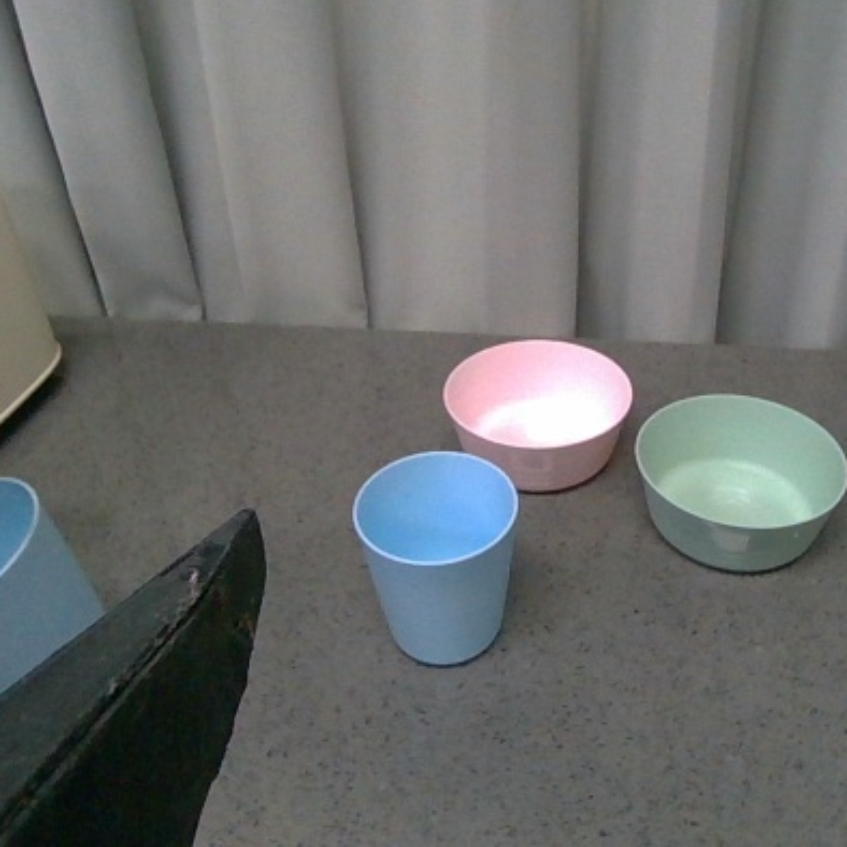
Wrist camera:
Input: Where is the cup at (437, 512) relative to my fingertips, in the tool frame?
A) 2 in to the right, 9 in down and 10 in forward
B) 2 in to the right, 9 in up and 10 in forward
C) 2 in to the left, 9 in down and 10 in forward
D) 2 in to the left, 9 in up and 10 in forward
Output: C
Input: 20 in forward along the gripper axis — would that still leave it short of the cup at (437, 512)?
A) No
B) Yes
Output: A
